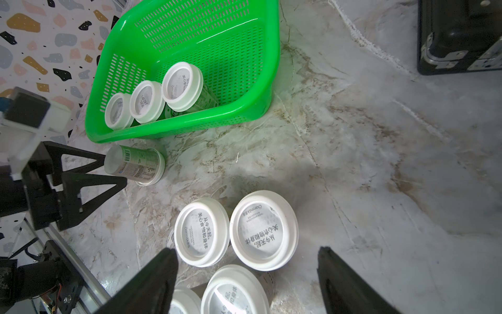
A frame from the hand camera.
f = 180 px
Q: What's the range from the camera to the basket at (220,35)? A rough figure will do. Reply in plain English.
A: Looks like 37 cm.
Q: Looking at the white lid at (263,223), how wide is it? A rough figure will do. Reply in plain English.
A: Around 7 cm across.
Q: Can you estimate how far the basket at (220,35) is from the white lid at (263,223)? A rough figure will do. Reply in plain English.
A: It's about 36 cm.
